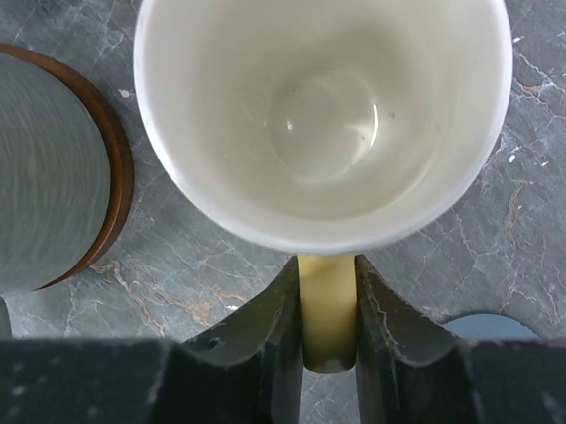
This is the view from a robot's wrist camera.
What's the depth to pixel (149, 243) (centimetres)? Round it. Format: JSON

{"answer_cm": 21}

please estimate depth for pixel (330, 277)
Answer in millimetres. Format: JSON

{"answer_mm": 113}

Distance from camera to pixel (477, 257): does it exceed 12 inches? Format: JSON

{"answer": false}

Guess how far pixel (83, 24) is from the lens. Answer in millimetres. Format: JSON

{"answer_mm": 200}

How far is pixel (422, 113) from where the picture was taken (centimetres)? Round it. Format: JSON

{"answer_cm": 14}

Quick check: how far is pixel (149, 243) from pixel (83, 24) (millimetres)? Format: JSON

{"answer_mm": 102}

